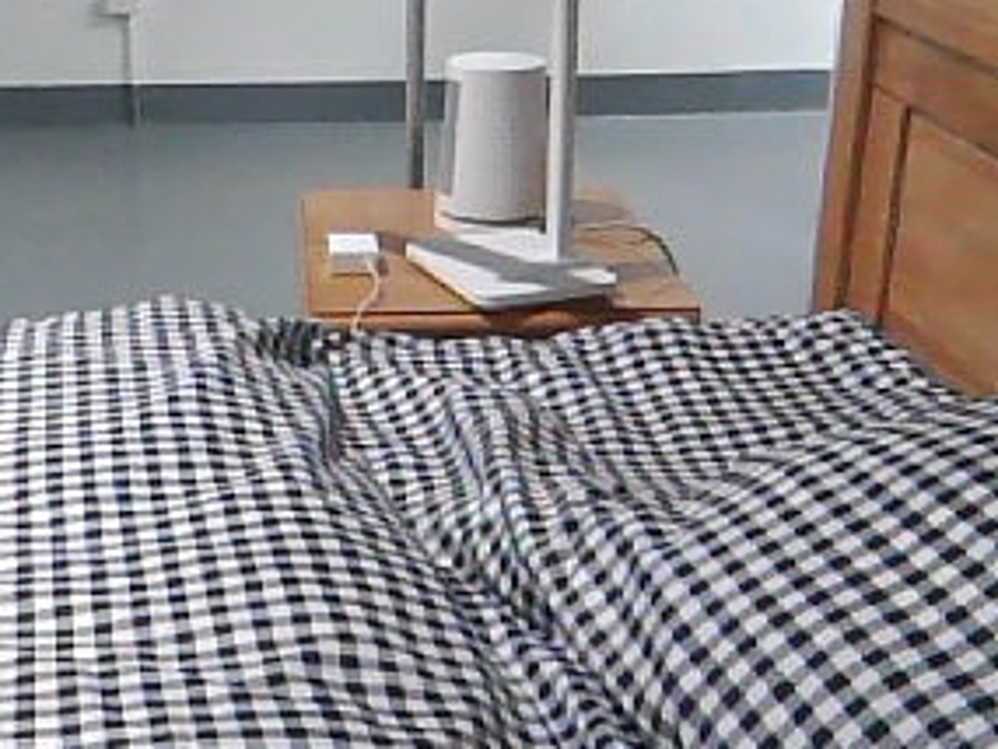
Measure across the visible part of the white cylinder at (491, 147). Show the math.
Real size ≈ 18.5 cm
Edge pixels: (491, 54), (491, 222)
Size in pixels = 222 − 54 = 168 px
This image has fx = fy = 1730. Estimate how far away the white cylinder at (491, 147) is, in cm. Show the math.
Distance = focal length × real size ÷ size in pixels = 1730 × 18.5 ÷ 168 = 190.5 cm
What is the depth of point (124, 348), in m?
1.344
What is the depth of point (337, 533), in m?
1.039
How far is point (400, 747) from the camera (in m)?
0.833
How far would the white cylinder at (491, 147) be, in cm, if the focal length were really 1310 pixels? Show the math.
Distance = focal length × real size ÷ size in pixels = 1310 × 18.5 ÷ 168 = 144.3 cm
